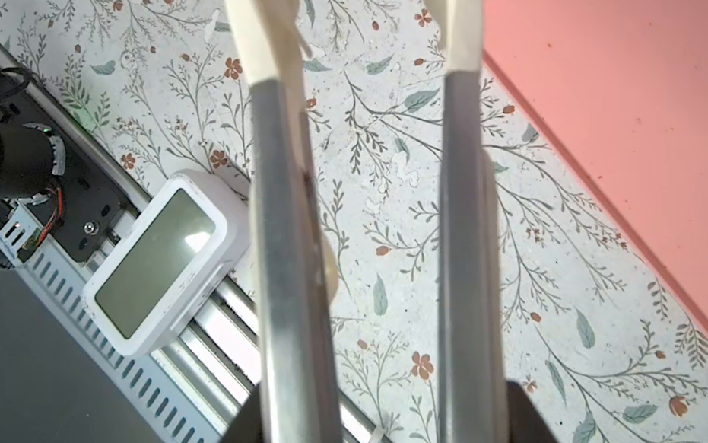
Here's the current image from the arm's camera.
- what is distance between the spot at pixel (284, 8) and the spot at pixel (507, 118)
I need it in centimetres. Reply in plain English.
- About 32.1 cm, straight-line.
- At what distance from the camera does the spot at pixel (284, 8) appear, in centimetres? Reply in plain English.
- Maybe 10.5 cm.
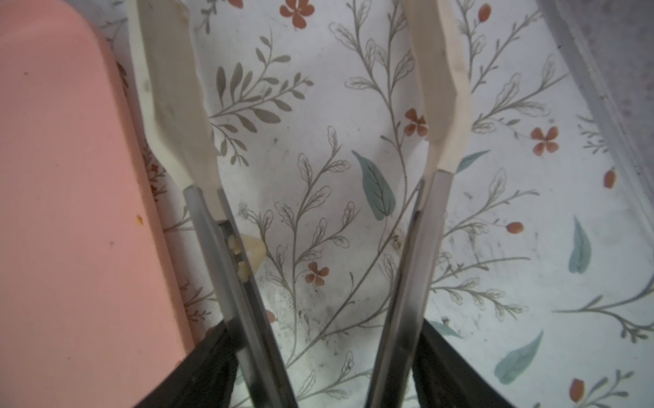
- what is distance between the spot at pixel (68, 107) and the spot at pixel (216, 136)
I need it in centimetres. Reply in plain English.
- About 7.4 cm, straight-line.
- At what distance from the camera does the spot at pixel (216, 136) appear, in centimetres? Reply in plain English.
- Maybe 11.8 cm.
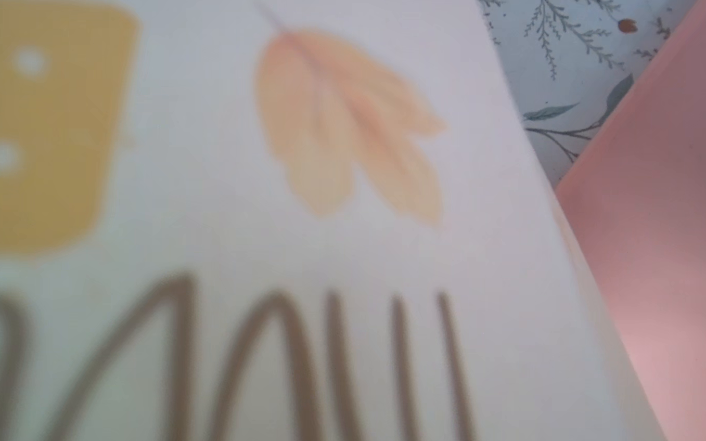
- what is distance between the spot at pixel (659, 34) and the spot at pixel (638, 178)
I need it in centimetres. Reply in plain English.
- About 7.5 cm, straight-line.
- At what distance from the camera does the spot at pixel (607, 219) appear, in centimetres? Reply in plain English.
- Maybe 18.5 cm.
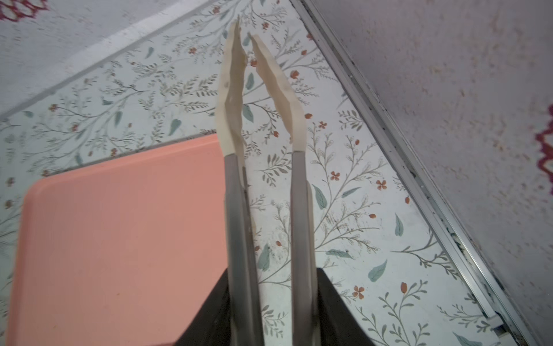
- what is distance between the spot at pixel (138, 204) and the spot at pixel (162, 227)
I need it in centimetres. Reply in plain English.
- About 5.7 cm, straight-line.
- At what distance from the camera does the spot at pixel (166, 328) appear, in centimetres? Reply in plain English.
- Maybe 26.1 cm.
